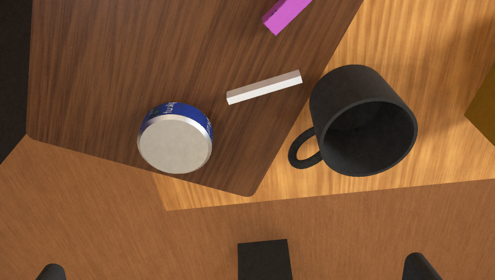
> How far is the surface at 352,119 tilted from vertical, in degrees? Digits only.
90
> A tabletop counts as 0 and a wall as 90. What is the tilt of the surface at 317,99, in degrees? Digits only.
87
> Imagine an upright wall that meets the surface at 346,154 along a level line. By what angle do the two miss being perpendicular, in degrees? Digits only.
88
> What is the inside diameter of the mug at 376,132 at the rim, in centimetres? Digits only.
8.8
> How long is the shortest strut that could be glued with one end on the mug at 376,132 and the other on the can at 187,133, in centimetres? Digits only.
8.8
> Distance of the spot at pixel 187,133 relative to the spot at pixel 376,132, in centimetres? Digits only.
21.6
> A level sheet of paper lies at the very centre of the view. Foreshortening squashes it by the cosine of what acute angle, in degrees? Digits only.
36
